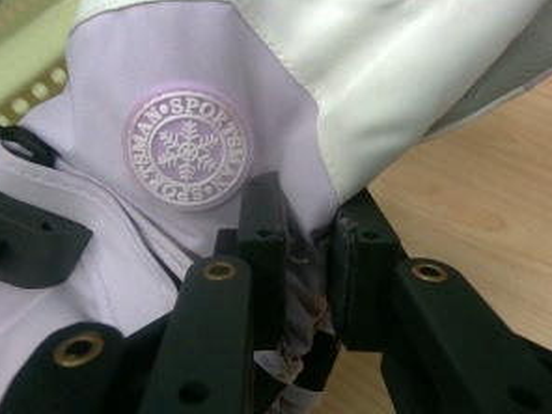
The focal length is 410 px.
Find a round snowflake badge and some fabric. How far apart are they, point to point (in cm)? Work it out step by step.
Round snowflake badge: at (187, 150), depth ~ 8.6 cm
Fabric: at (304, 247), depth ~ 9.3 cm
Difference across the image ~ 3.4 cm
Depth difference = 9.3 - 8.6 = 0.7 cm
Total distance = sqrt(difference across the image**2 + depth difference**2) = sqrt(3.4**2 + 0.7**2) = 3.5 cm
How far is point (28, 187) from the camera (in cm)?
9.4
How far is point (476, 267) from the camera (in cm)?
22.6
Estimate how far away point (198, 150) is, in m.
0.086
